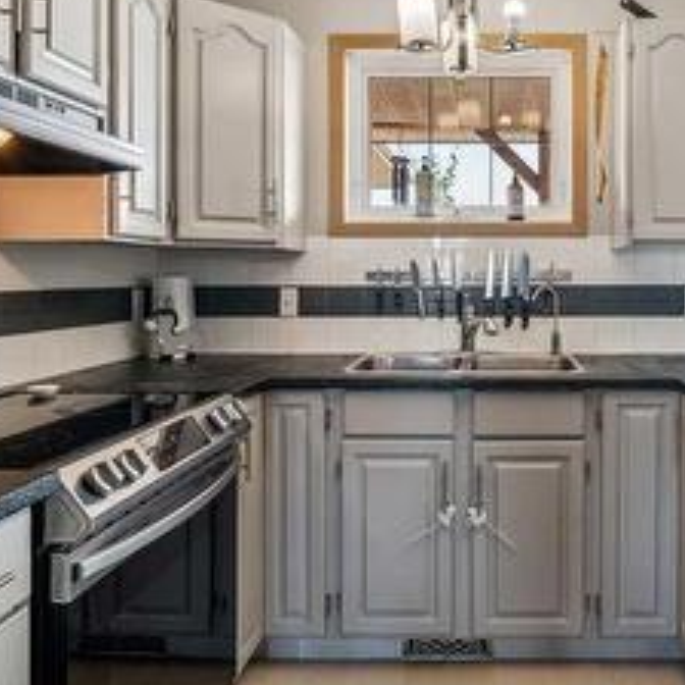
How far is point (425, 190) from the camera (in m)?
3.23
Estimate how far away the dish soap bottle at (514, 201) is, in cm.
325.2
